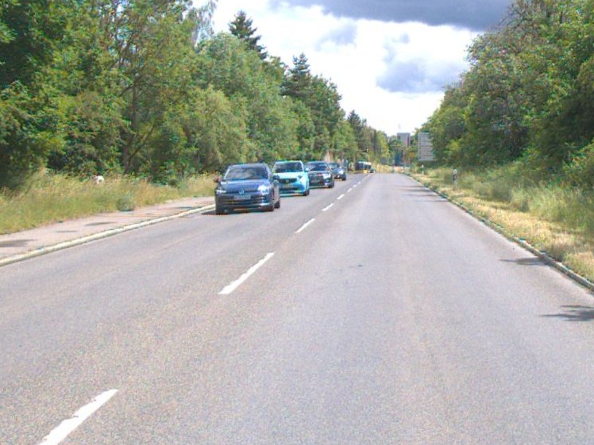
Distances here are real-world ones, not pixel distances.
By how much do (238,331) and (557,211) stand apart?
75.4 ft

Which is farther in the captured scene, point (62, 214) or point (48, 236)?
point (62, 214)

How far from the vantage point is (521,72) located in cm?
5624

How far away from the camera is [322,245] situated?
23.1 m

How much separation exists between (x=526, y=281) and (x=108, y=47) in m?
39.9

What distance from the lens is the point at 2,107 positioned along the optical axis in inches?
1477

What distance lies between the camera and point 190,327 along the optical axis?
11890 millimetres

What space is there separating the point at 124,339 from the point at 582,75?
120 ft

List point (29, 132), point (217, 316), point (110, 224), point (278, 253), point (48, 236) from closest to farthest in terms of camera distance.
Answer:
point (217, 316) → point (278, 253) → point (48, 236) → point (110, 224) → point (29, 132)

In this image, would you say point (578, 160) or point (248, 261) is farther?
point (578, 160)

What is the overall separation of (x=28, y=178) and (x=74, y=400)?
39.1 meters

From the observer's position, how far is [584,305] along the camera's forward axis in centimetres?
1352

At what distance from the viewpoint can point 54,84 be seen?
159ft

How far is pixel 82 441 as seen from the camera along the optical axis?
714 centimetres

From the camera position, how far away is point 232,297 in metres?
14.3

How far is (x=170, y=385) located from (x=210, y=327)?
2.99 metres

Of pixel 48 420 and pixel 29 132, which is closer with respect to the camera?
pixel 48 420

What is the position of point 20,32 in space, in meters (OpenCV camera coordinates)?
(-8.28, -5.46, 39.32)

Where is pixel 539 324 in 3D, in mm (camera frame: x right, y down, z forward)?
(2303, 924, 12103)

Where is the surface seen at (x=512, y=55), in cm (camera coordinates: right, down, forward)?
(967, -714, 5670)

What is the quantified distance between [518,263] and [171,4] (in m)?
47.3

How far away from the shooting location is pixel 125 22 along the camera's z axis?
57702 millimetres

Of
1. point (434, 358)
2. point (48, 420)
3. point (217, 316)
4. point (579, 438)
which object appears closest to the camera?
point (579, 438)
